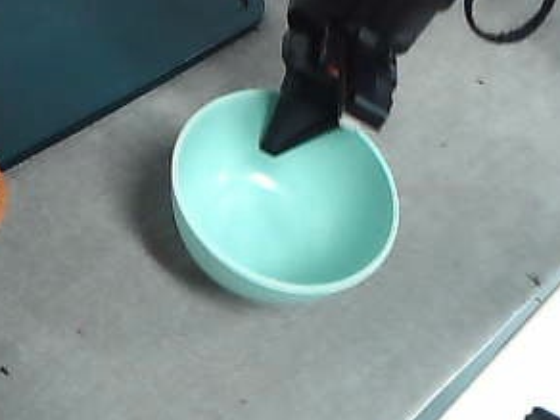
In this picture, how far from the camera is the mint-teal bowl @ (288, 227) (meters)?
Approximately 0.508 meters.
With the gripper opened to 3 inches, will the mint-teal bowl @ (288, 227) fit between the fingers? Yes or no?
No
